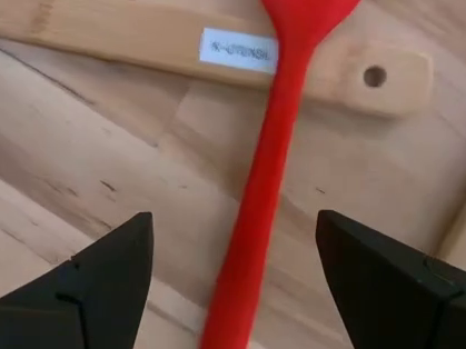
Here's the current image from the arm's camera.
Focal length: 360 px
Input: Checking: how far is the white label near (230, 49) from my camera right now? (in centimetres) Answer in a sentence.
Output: Looking through the camera, the white label near (230, 49) is about 14 cm away.
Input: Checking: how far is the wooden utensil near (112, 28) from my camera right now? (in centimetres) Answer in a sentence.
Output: From the viewpoint of this photo, the wooden utensil near (112, 28) is 14 cm away.
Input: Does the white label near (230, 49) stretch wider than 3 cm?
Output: nope
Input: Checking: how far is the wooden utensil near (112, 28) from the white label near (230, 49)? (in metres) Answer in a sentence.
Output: The real-world distance between the wooden utensil near (112, 28) and the white label near (230, 49) is approximately 0.05 m.
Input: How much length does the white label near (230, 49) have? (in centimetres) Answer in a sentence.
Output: The length of the white label near (230, 49) is about 3 cm.
